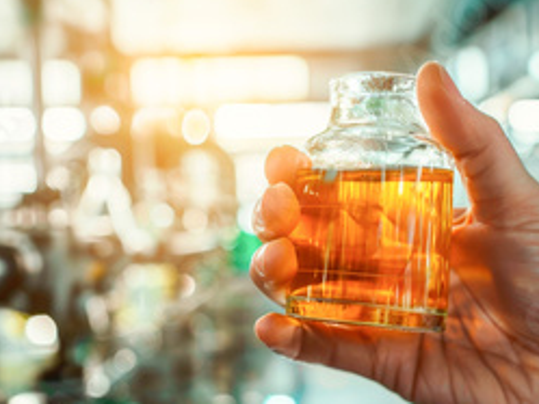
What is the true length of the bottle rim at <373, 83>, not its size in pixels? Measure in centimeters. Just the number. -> 2.9
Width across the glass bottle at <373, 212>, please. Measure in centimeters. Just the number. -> 4.9
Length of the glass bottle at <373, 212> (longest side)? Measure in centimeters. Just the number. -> 8.4
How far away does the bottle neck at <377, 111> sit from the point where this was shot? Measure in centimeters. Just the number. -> 38.9
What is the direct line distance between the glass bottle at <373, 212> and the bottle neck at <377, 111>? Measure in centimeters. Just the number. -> 4.7
